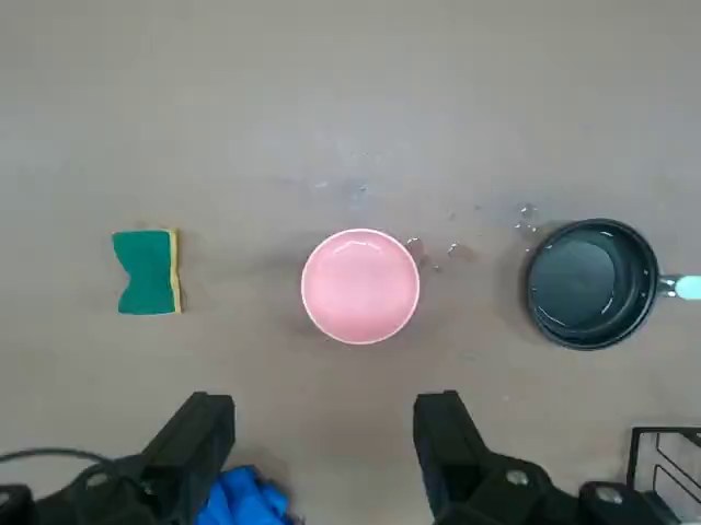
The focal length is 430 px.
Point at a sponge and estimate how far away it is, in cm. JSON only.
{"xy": [146, 272], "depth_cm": 51.5}
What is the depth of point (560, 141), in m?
0.515
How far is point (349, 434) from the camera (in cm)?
57.1
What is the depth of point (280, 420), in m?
0.567
